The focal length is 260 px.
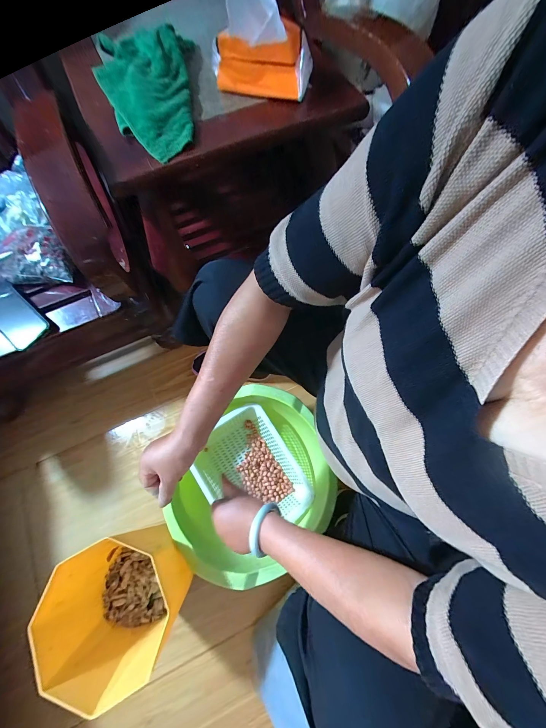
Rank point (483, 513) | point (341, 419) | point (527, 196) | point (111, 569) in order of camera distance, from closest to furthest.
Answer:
1. point (527, 196)
2. point (483, 513)
3. point (341, 419)
4. point (111, 569)

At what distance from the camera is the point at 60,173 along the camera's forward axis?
371mm

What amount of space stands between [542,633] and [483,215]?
259 millimetres

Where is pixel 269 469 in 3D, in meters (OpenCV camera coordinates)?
(-0.011, 0.284, 0.710)

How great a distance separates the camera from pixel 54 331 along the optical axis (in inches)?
21.86

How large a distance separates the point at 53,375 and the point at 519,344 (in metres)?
0.894

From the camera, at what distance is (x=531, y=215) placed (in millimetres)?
137

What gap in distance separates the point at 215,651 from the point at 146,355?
2.617 ft

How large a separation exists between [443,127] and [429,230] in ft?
0.171

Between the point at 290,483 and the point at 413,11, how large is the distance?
1.157 metres

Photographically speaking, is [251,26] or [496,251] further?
[251,26]

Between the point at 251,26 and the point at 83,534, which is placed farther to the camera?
the point at 83,534

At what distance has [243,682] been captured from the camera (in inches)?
23.30

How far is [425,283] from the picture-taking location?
0.188m

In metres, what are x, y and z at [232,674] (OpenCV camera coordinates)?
(-0.092, 0.702, 0.596)

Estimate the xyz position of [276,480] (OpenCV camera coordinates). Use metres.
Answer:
(0.011, 0.312, 0.705)

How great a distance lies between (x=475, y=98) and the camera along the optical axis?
0.132 metres

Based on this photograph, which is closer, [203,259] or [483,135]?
[483,135]

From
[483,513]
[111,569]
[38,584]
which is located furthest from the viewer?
[38,584]

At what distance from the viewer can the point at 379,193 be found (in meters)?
0.187

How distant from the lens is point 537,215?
13.5cm

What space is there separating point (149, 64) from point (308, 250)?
555 millimetres

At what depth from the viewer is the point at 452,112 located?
142mm
